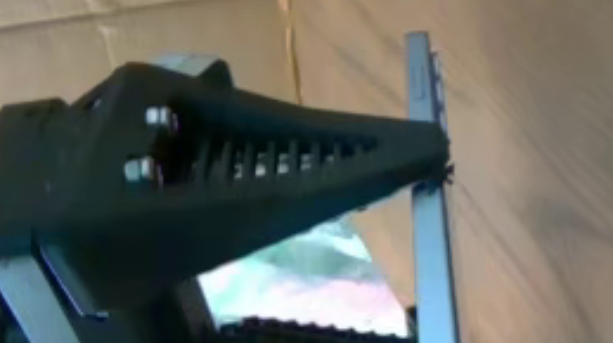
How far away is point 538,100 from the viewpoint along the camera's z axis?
34.4 centimetres

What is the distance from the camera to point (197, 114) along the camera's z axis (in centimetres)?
18.1

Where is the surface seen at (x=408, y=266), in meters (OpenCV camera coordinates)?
(0.084, 0.078, 0.628)

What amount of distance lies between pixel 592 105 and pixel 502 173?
0.352ft

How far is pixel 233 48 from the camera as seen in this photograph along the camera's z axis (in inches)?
32.80

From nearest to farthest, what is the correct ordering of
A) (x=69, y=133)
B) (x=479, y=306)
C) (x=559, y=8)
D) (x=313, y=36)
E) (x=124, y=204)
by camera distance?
1. (x=124, y=204)
2. (x=69, y=133)
3. (x=559, y=8)
4. (x=479, y=306)
5. (x=313, y=36)

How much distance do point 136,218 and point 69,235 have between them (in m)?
0.01

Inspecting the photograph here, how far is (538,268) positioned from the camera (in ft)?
1.26

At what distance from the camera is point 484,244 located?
0.45 m

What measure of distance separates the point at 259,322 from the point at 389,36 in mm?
331

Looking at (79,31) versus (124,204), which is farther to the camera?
(79,31)

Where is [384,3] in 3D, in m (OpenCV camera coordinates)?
(0.055, -0.115, 0.527)

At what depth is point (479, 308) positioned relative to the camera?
0.48 meters

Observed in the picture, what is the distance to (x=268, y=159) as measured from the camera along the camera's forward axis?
17.6 centimetres

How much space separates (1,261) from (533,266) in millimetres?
300

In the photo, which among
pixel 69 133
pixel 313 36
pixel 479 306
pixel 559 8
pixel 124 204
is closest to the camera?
pixel 124 204

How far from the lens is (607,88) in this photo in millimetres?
287

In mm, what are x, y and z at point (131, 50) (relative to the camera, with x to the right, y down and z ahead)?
(-166, -119, 810)

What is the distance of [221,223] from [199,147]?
1.26 inches

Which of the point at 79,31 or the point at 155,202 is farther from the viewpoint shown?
the point at 79,31

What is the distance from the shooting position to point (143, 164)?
0.16 m

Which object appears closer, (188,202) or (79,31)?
(188,202)

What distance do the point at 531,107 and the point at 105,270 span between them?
0.829 ft
